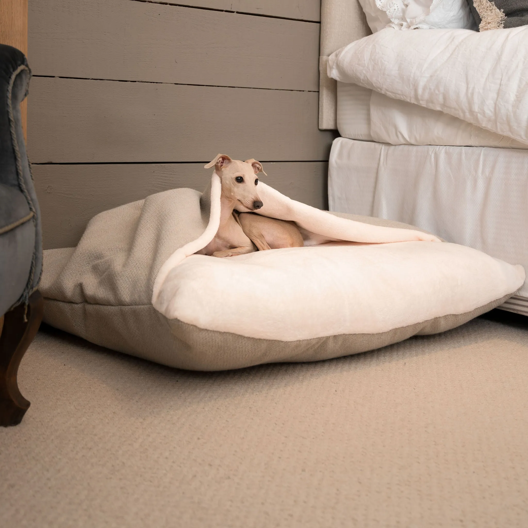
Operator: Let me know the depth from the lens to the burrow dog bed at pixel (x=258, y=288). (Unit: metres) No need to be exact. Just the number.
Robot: 1.7
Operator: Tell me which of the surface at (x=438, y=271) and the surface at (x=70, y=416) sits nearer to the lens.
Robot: surface at (x=70, y=416)
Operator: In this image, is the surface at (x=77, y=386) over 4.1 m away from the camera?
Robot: no
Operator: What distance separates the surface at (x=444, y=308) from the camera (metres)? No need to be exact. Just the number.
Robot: 1.9
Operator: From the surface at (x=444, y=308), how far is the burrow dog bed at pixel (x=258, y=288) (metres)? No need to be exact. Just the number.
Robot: 0.5
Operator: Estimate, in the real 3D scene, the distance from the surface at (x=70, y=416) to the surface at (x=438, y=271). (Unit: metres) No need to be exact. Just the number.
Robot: 0.9
